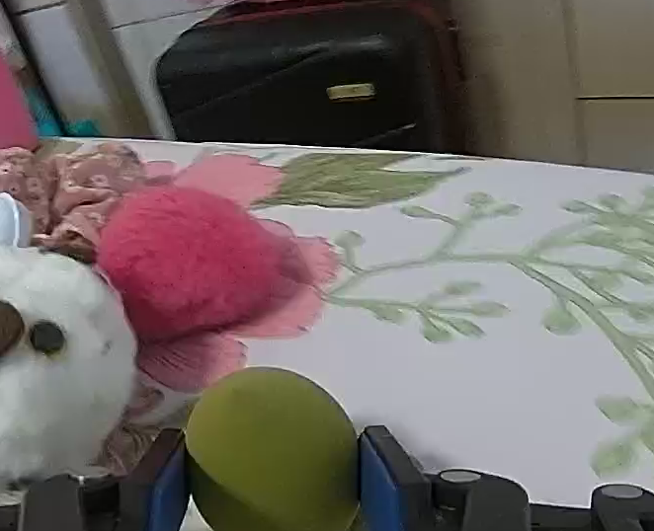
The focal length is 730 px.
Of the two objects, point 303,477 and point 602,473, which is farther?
point 602,473

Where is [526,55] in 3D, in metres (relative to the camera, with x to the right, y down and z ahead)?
(0.271, -0.282, 0.944)

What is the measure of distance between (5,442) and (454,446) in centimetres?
11.0

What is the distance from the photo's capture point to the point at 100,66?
1.300m

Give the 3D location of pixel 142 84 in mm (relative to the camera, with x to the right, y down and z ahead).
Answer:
(-304, -304, 1181)

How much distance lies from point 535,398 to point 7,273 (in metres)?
0.140

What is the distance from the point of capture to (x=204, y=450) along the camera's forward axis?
0.428 feet

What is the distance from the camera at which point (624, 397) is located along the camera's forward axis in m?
0.179

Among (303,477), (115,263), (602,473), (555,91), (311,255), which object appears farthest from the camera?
(555,91)

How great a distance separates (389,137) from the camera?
827 millimetres

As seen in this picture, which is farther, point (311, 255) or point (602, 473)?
point (311, 255)

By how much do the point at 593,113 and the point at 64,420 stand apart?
3.092ft

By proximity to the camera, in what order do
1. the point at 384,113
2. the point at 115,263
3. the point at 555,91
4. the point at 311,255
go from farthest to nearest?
the point at 555,91, the point at 384,113, the point at 311,255, the point at 115,263

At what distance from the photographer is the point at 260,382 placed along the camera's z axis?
0.138 m

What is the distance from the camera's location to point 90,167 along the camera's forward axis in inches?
11.03

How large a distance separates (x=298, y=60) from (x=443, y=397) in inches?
26.22

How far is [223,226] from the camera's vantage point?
0.226 meters

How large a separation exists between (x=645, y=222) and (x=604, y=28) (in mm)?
758

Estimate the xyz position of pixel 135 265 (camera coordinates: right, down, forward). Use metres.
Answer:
(-0.059, 0.000, 0.224)

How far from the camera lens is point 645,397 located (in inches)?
6.98

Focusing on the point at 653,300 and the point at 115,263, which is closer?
the point at 653,300

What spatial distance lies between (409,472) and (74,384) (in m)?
0.093

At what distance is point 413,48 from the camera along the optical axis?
77.4cm
